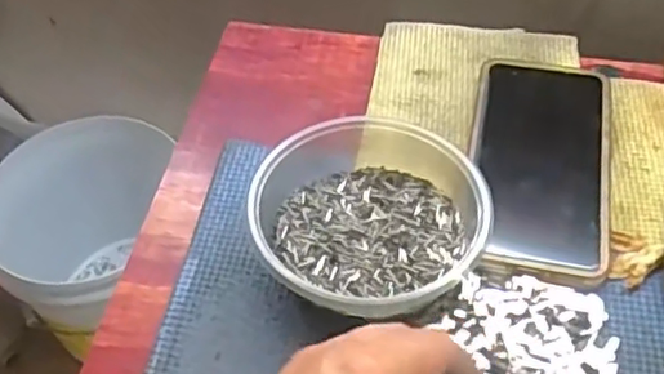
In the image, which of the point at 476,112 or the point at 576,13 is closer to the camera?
the point at 476,112

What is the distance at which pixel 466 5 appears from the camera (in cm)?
72.9

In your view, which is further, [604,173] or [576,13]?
[576,13]

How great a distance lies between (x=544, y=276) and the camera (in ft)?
1.260

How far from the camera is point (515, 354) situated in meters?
0.355

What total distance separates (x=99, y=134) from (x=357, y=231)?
76.3 cm

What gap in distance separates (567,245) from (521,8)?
377 millimetres

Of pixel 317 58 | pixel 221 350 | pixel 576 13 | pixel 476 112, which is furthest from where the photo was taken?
pixel 576 13

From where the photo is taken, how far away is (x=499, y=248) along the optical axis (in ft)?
1.278

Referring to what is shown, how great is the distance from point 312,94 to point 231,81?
0.056 meters

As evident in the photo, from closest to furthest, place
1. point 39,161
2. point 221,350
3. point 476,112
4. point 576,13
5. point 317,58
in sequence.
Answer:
point 221,350 < point 476,112 < point 317,58 < point 576,13 < point 39,161

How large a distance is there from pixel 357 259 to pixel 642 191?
174 millimetres

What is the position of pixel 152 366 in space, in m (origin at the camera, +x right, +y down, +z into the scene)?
(-0.086, 0.086, 0.358)

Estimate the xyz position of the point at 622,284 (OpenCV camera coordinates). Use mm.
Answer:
(146, 49, 386)

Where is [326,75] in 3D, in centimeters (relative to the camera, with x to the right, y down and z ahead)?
(-0.4, -7.6, 51.3)

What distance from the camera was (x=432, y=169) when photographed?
401 mm

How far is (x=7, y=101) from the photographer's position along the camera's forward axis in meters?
1.134

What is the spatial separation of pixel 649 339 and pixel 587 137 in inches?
4.93

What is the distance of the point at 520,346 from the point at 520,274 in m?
0.042

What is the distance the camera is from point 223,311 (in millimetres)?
381

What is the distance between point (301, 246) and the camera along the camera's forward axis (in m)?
0.375

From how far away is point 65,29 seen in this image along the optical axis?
96.3 centimetres

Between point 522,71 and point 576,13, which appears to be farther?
point 576,13
